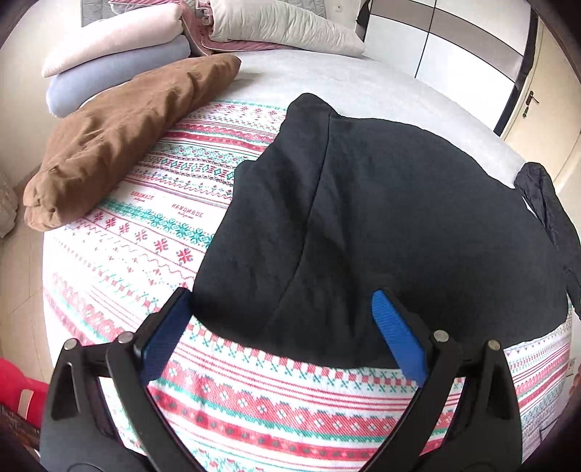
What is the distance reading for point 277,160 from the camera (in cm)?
20.6

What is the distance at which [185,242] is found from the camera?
19.7 cm

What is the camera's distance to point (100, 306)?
144 millimetres

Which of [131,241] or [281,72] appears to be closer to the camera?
[131,241]

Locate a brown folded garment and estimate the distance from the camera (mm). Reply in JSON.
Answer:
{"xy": [120, 142], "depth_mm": 215}

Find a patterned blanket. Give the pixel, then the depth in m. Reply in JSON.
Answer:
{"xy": [276, 407], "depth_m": 0.125}

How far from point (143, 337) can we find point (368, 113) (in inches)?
22.36

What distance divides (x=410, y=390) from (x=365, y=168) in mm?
224

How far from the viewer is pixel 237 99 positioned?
40.5 cm

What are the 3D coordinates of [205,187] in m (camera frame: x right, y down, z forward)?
(-0.087, -0.048, 0.242)

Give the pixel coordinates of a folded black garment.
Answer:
(381,232)

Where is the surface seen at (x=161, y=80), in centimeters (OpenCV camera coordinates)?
(-26.1, -32.3, 35.0)

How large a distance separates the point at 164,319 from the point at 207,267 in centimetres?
5.5

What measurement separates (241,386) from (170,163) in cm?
27.0

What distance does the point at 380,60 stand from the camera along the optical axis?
5.392 ft

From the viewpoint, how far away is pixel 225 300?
0.122 metres

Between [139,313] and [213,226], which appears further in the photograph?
[213,226]

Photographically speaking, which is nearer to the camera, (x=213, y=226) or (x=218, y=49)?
(x=213, y=226)

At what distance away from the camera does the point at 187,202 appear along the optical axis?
0.742ft

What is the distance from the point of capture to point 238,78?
501 mm
